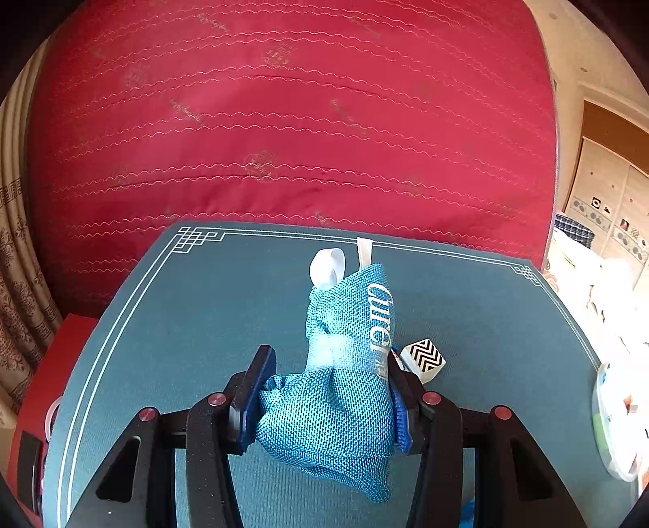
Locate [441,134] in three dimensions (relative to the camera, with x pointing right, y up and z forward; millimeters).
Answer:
(261, 343, 448)

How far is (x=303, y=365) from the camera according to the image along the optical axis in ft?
0.702

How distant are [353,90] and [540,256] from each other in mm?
794

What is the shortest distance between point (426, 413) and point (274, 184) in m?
0.471

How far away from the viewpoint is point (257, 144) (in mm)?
404

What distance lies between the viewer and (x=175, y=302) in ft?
0.799

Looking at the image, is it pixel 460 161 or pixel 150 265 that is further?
pixel 460 161

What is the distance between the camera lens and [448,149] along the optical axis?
1.522ft

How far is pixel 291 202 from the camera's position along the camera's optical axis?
0.476m

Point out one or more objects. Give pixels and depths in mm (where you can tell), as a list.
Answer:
- red quilted cover (284, 122): 391 mm
- round white plate (613, 427)
- teal mat (183, 325): 223 mm
- patterned curtain (16, 264)
- red box (61, 358)
- teal mesh pouch (345, 366)

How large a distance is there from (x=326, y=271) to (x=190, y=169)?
1.465ft

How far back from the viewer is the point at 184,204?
1.407 feet

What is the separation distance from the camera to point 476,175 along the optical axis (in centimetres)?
49.4

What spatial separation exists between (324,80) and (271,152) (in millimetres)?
181

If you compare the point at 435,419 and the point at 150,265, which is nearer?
the point at 435,419

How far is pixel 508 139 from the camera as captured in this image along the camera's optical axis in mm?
466

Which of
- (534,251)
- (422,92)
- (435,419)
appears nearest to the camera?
(435,419)

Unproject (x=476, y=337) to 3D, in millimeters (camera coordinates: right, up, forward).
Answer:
(185, -63, 265)
